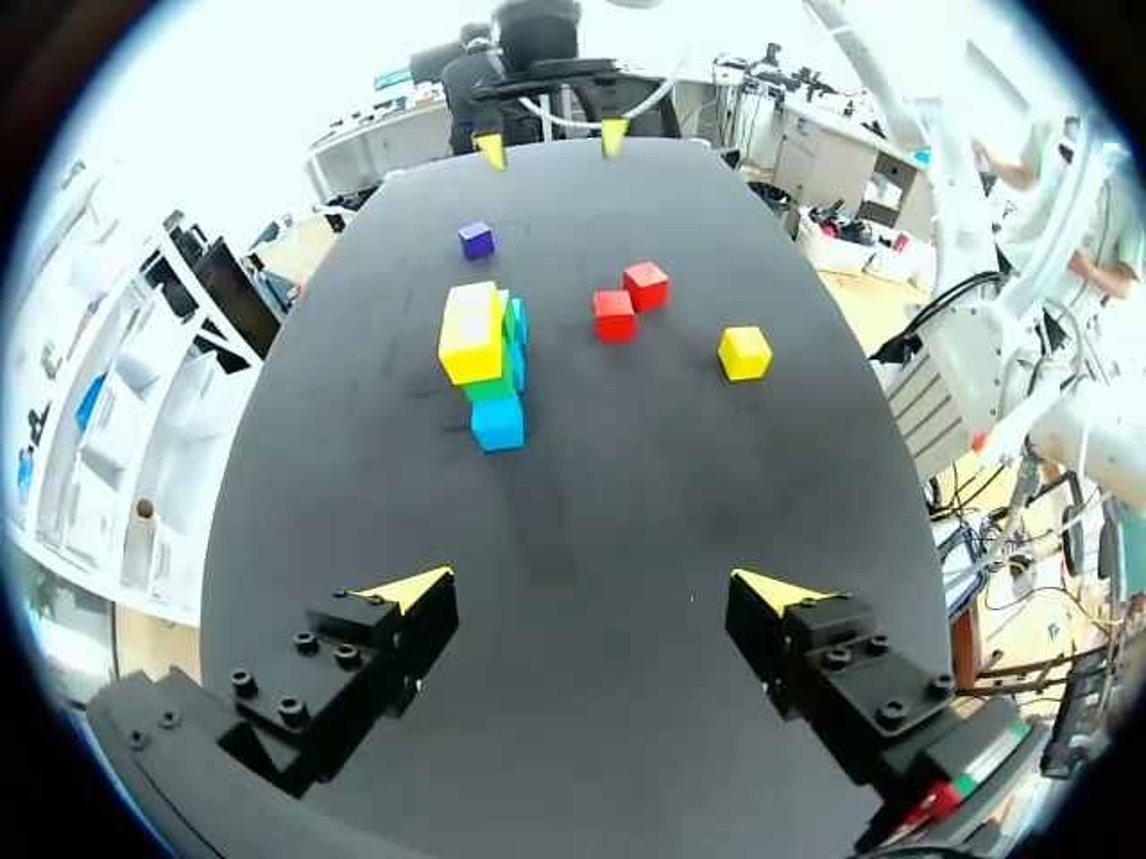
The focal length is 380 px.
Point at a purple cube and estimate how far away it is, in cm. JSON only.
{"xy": [475, 237], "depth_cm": 35.7}
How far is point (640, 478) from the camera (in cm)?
25.0
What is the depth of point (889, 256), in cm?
140.6
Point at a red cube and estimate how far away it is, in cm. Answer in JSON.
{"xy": [611, 305], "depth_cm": 28.9}
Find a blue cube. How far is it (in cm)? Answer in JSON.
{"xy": [495, 419], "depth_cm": 24.1}
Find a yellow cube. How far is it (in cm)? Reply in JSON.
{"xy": [745, 353], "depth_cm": 26.0}
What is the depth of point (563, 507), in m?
0.24
